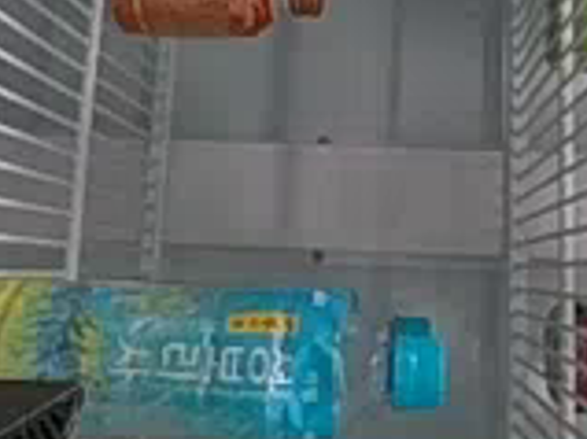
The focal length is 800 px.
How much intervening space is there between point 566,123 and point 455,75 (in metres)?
0.211

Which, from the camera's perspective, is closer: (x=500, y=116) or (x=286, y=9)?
(x=286, y=9)

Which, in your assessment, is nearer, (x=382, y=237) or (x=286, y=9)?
(x=286, y=9)

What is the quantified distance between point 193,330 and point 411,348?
9.2cm

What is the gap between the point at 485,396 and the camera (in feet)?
2.038

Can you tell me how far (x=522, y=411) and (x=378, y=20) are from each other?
0.326 metres

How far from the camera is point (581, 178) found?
607 millimetres

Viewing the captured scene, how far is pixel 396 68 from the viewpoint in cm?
65.0

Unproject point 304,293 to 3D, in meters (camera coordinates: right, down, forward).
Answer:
(0.006, 0.031, 0.354)

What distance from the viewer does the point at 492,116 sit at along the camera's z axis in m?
0.641

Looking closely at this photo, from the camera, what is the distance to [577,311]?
1.566 feet

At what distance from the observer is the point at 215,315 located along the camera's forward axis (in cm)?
34.6

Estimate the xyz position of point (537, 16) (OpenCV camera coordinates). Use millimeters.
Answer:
(174, -145, 548)

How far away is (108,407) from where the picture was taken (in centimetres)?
34.5

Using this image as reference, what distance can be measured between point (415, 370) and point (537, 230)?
266 millimetres

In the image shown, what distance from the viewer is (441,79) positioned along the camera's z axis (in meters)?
0.647

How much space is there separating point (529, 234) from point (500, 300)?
0.223 feet

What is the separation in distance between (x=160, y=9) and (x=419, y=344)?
0.268 m

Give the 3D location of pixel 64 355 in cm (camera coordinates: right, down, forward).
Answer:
(-9.1, 5.4, 34.2)

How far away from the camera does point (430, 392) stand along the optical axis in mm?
345
